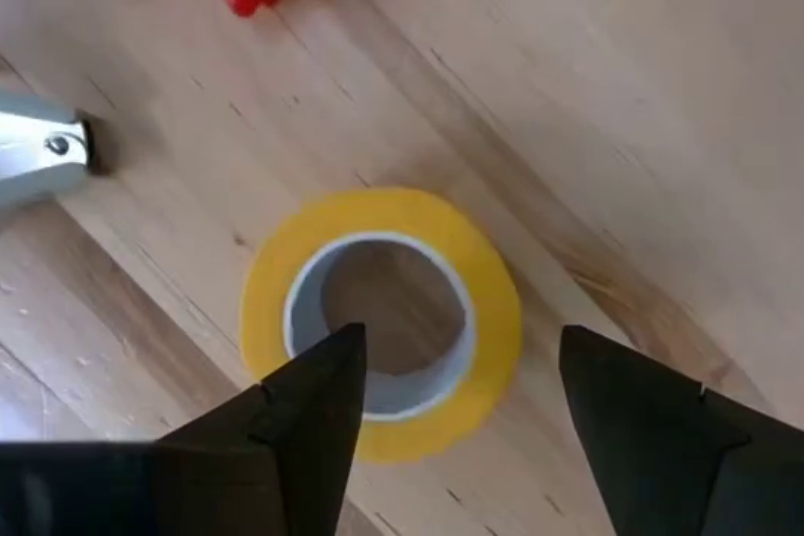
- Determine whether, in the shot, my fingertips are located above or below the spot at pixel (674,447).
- above
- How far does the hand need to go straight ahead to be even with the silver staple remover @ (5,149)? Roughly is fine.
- 1 in
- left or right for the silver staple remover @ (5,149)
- left
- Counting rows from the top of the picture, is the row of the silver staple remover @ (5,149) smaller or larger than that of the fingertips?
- smaller
